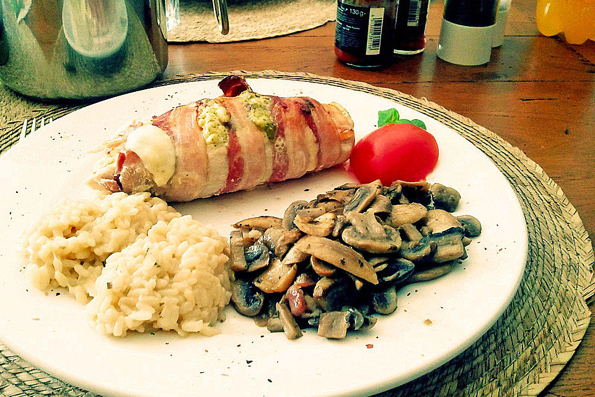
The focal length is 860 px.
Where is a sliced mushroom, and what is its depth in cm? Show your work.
Location: (338, 256)
Opposite edges: (299, 239), (377, 279)
Size in the image = sqrt((377 - 299)**2 + (279 - 239)**2) = 88 px
Real size ~ 4.1 cm
Distance from the camera = focal length * real size / size in the image = 860 * 4.1 / 88 = 40.1 cm
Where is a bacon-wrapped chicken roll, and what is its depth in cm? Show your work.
Location: (226, 144)
Opposite edges: (96, 169), (352, 124)
Size in the image = sqrt((352 - 96)**2 + (169 - 124)**2) = 260 px
Real size ~ 14.8 cm
Distance from the camera = focal length * real size / size in the image = 860 * 14.8 / 260 = 49.0 cm
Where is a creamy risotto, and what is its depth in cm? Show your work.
Location: (132, 263)
Opposite edges: (24, 236), (227, 289)
Size in the image = sqrt((227 - 24)**2 + (289 - 236)**2) = 210 px
Real size ~ 9.9 cm
Distance from the camera = focal length * real size / size in the image = 860 * 9.9 / 210 = 40.5 cm
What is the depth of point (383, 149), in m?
0.51
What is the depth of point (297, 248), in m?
0.41
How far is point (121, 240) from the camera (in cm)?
42.1
